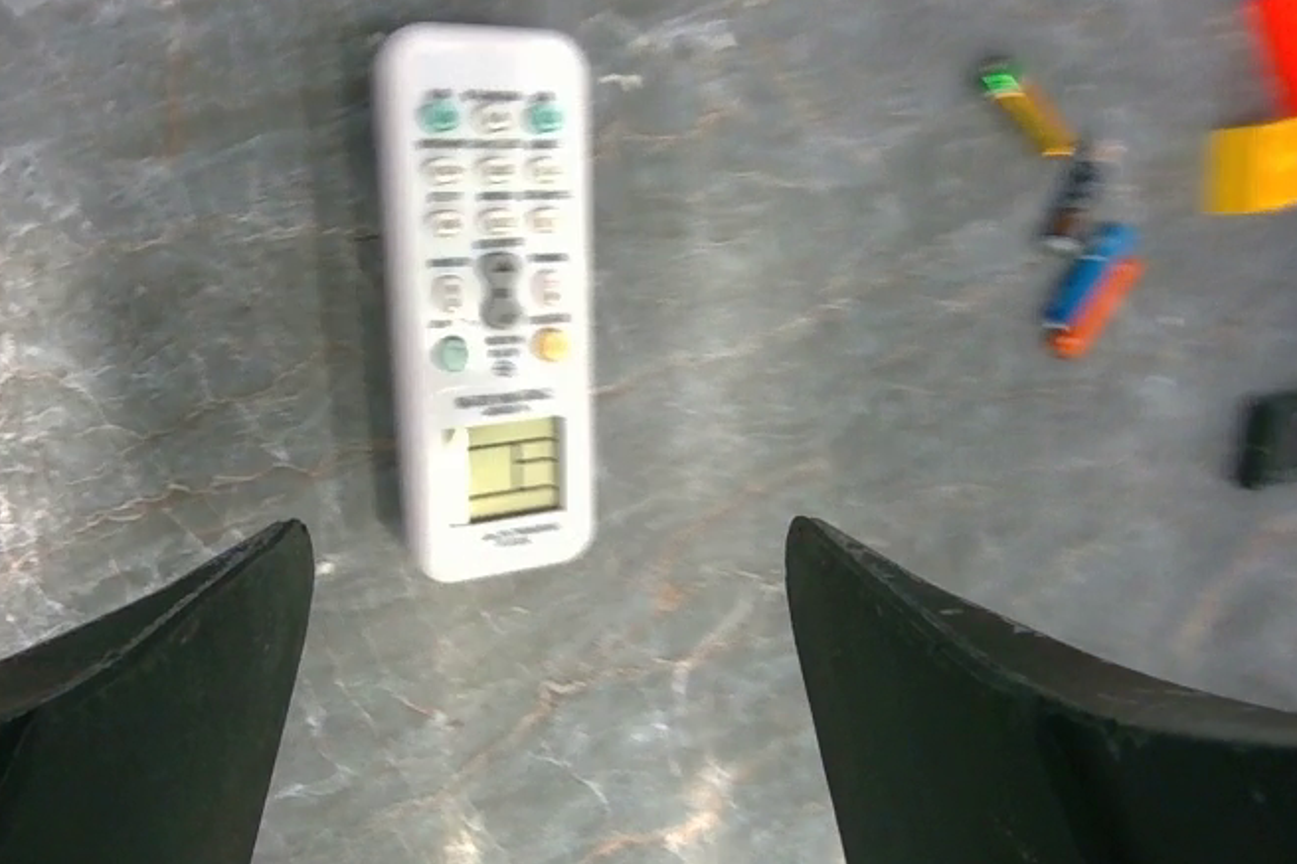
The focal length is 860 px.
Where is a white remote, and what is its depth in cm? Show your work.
Pixel: (483, 87)
Opposite edges: (481, 25), (488, 573)
Apparent span = √((488 - 481)² + (573 - 25)²) = 548 px
True span ≈ 13.0 cm
Depth = focal length · true span / apparent span = 860 · 13.0 / 548 = 20.4 cm
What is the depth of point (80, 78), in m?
0.179
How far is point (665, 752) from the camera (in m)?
0.283
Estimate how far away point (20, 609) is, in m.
0.197
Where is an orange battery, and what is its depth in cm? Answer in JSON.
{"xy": [1070, 343], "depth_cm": 30.7}
